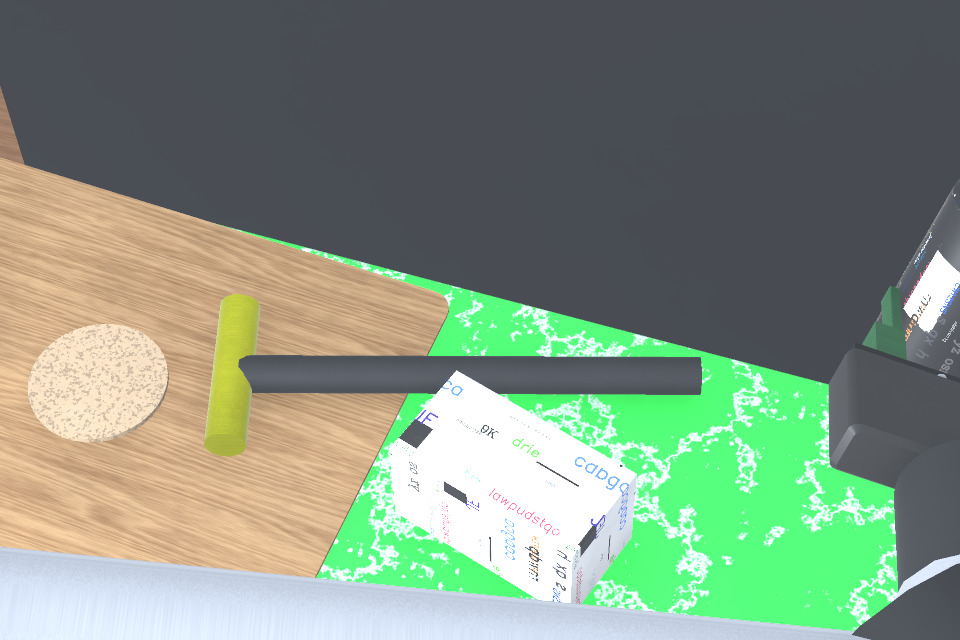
Kindly provide the distance between the point at <558, 436> and the box seen at <512, 491>. (in mm) No need to be exact. -> Around 47 mm
If I'm looking through this camera, how far away is the box seen at <512, 491>, in mm? No need to be exact. -> Around 1159 mm
What's farther from the viewpoint: the point at <477, 613> or the point at <28, 433>? -> The point at <28, 433>
Estimate the distance from the camera to the point at <940, 417>. (in mm) No need to be exact. -> Around 907 mm
Say how far the point at <477, 613> is from the coaster seen at <98, 383>. (in mm) No need to be exact. -> Around 614 mm
Which has the lower depth value, the point at <743, 55> or the point at <572, 596>? -> The point at <572, 596>
